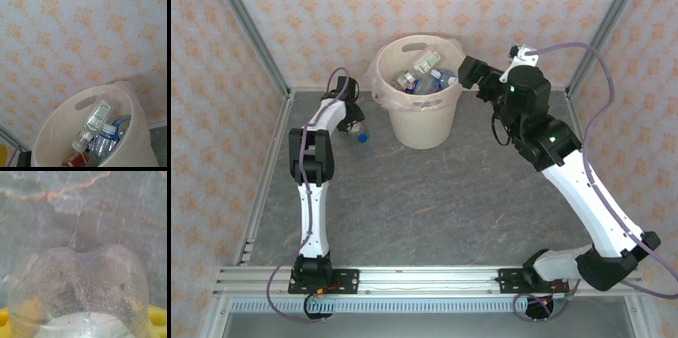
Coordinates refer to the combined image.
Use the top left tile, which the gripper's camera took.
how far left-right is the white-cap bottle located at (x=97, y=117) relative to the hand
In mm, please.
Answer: Right by 17 mm.
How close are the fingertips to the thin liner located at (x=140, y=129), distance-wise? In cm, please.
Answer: ~24.6 cm.
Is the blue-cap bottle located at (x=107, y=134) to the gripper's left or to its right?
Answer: Right.
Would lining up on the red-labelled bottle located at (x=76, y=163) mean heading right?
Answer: No.
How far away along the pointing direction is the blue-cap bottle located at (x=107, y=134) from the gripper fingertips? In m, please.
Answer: ~0.247 m.
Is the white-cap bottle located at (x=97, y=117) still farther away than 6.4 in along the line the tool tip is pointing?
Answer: Yes.
